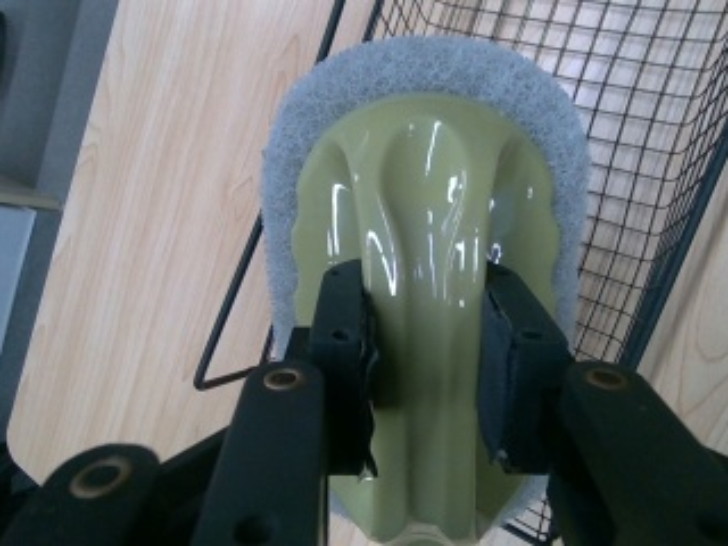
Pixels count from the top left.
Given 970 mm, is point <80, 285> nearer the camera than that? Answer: yes
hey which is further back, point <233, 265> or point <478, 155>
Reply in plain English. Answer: Point <233, 265>, by depth.
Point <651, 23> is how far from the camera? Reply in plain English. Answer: That's 237 mm.
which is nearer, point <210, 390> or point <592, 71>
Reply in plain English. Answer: Looks like point <592, 71>.
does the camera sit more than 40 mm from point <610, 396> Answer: yes
